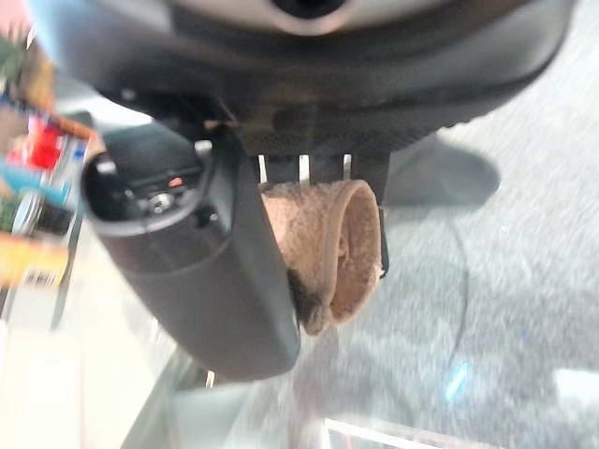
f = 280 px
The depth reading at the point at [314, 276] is 86 mm.
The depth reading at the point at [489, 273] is 431 mm.
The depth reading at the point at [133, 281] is 60 mm.
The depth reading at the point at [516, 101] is 488 mm.
